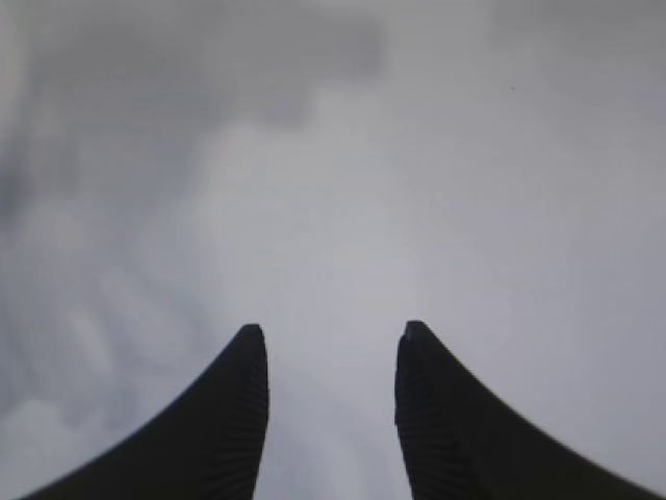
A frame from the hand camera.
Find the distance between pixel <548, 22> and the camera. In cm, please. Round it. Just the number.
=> 25
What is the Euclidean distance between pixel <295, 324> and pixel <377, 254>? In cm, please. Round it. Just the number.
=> 6
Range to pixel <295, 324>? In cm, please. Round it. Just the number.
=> 28
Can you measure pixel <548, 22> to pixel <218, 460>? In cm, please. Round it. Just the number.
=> 25
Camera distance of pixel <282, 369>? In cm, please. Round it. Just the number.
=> 28
